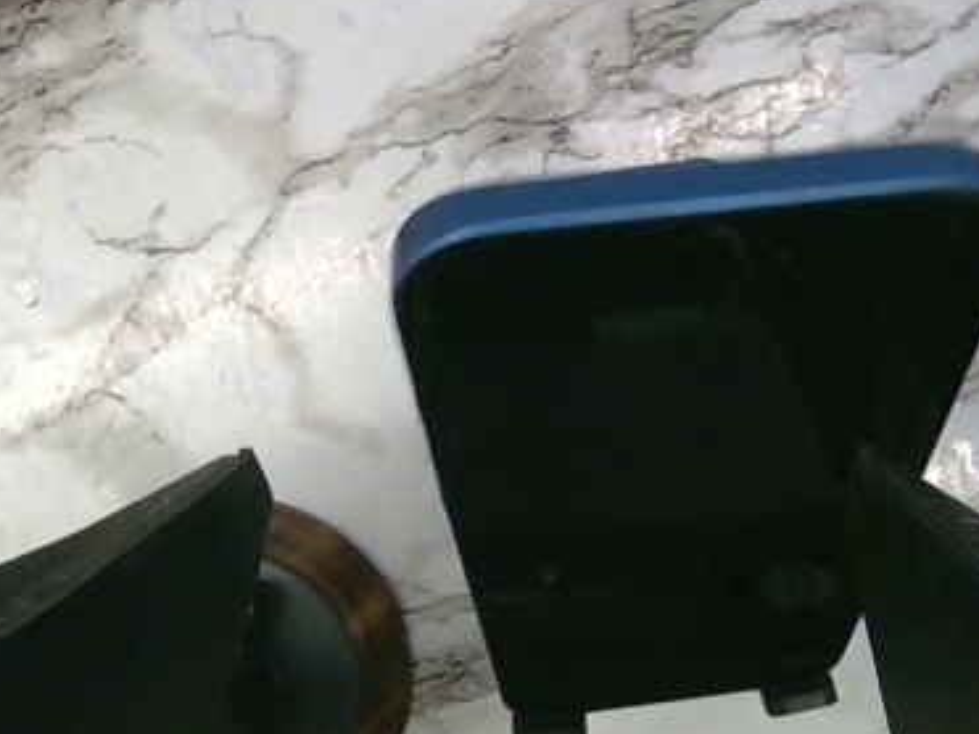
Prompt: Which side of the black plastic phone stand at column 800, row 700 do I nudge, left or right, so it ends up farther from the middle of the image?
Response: left

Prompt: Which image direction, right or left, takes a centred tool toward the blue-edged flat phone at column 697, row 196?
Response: right

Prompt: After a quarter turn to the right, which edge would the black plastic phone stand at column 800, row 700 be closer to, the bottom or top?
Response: bottom

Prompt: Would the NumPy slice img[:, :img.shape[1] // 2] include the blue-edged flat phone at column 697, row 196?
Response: no

